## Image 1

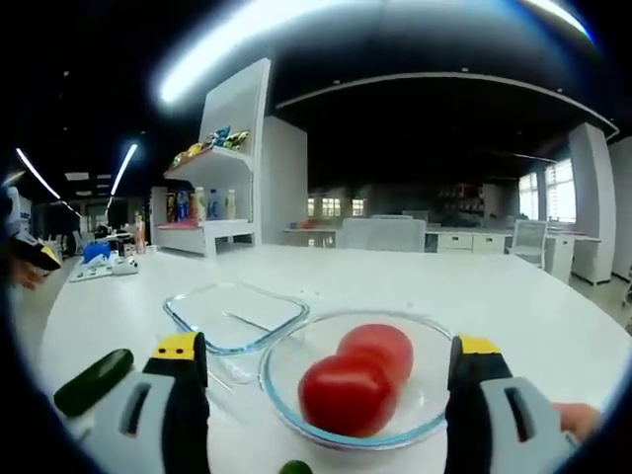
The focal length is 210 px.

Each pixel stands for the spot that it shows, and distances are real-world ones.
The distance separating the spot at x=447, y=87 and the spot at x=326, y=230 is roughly 9.5 feet.
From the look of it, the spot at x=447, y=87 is 6.8 feet from the camera.
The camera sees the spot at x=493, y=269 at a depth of 1.7 feet.
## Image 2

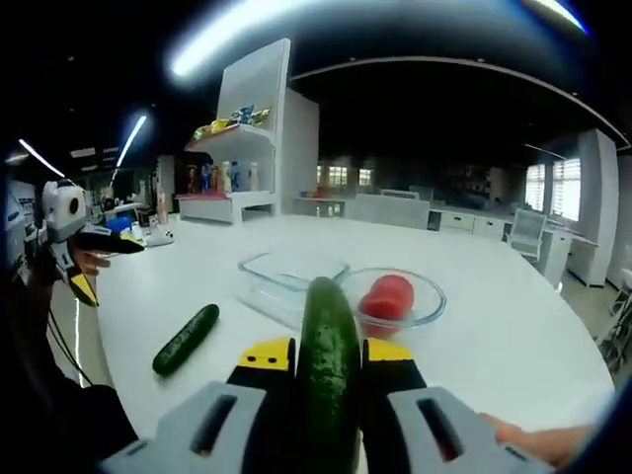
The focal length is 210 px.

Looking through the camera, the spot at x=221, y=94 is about 4.3 feet away.
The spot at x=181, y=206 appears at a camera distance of 4.1 feet.
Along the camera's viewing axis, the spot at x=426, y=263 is 1.8 feet out.
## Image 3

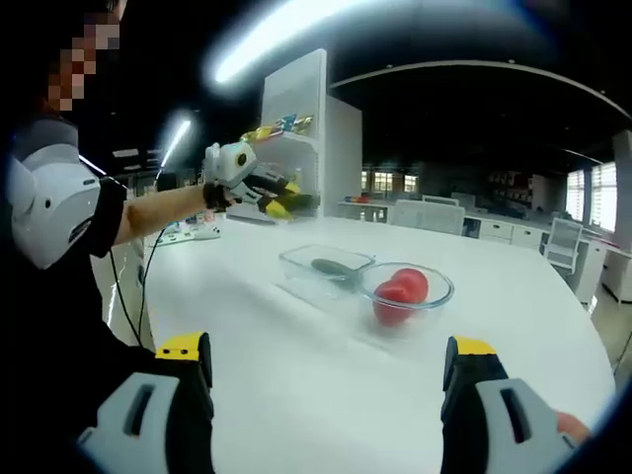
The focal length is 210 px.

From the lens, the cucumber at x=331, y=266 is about 1.6 feet away.
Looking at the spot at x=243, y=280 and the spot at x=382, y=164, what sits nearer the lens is the spot at x=243, y=280.
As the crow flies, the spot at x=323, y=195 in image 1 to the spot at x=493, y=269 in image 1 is 12.4 feet.
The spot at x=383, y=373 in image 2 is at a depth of 0.2 feet.
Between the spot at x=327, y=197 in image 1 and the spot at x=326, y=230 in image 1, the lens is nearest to the spot at x=326, y=230 in image 1.
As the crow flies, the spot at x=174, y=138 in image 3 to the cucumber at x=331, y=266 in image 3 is 18.6 feet.
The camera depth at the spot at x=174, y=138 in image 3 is 12.3 feet.
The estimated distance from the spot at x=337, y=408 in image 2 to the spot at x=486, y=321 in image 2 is 1.2 feet.
